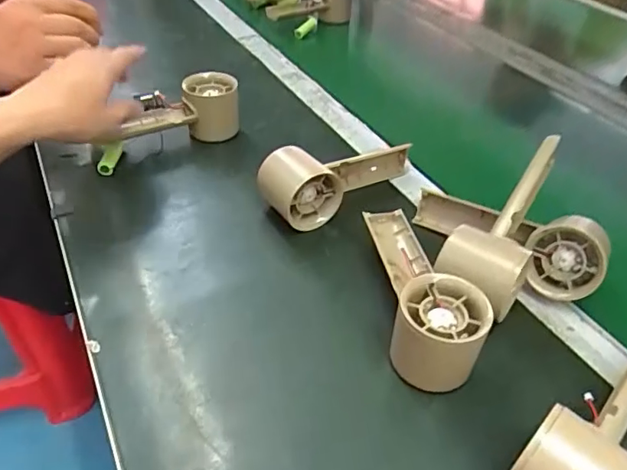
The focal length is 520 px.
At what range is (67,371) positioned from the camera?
3.447 feet

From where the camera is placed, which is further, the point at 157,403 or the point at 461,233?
the point at 461,233

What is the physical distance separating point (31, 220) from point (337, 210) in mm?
425

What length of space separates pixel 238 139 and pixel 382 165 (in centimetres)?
16.4

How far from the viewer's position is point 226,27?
0.838 metres

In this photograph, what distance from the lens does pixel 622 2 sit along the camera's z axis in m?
1.202

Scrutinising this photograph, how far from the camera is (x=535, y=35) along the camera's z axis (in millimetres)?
1592

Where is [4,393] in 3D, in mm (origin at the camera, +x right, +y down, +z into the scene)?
(-610, 314, 1036)

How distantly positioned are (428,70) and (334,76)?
10.48 inches

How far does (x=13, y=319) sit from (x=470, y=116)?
3.626ft

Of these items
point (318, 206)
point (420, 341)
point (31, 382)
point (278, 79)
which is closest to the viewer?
point (420, 341)

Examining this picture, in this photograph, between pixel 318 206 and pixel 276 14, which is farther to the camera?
pixel 276 14

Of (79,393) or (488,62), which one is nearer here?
(79,393)

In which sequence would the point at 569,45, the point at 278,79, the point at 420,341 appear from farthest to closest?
the point at 569,45
the point at 278,79
the point at 420,341

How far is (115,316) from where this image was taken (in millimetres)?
382

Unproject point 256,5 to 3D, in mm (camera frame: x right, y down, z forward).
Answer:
(-101, -406, 929)

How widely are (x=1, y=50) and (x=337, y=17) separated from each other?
1.775 feet

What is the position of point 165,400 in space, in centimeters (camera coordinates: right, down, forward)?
(-9.4, 10.5, 33.2)

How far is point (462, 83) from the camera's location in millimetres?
1241

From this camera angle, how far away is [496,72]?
1.214 metres

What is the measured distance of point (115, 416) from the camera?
0.319 meters

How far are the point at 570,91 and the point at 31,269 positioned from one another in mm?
820

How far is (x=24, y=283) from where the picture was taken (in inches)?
30.86
